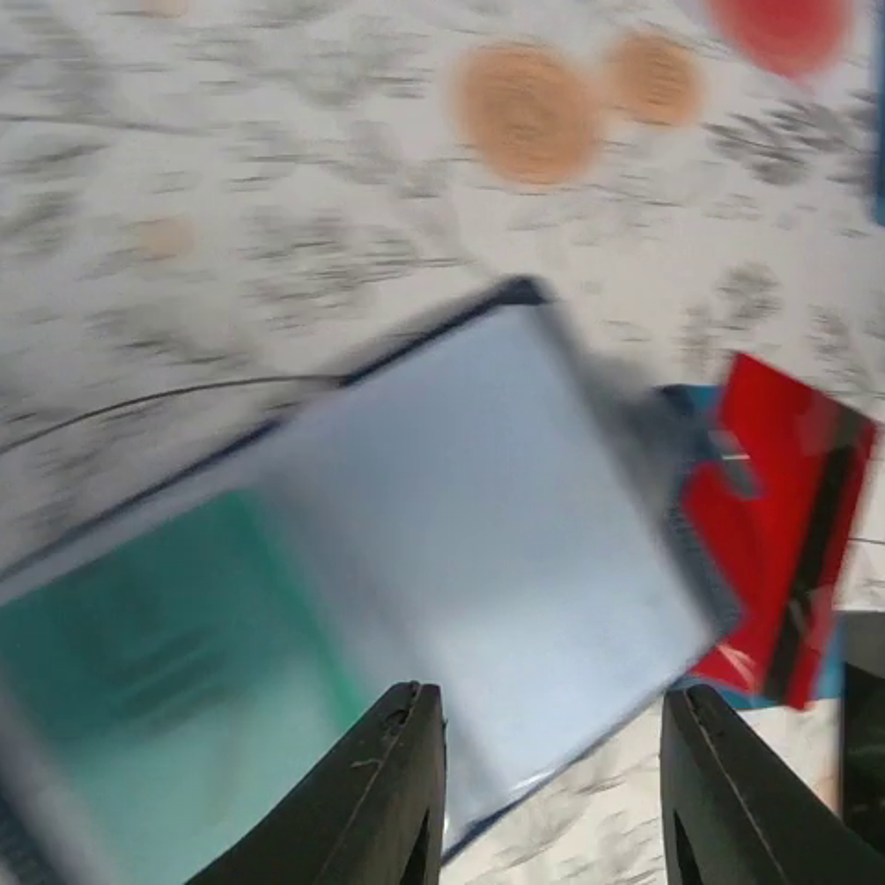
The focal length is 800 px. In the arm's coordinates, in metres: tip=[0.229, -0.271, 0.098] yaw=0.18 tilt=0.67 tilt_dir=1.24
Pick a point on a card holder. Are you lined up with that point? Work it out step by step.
Card holder: pixel (495, 554)
Where the gripper would land, going straight down: (422, 650)
Error right in the image: about 0.016 m
Error up in the image: about 0.020 m
Image right, in the arm's axes = (cos(yaw), sin(yaw)) = (cos(0.18), sin(0.18)) = (0.984, 0.179)
Image up, in the arm's axes = (-sin(yaw), cos(yaw)) = (-0.179, 0.984)
Move = error right * image right + error up * image up = 0.016 * (0.984, 0.179) + 0.020 * (-0.179, 0.984) = (0.012, 0.023) m
Goal = tip + move = (0.229, -0.271) + (0.012, 0.023) = (0.241, -0.248) m
Length of the move = sqrt(0.012^2 + 0.023^2) = 0.026 m
Lined up (within 0.02 m)? 0.026 >= 0.02, so no
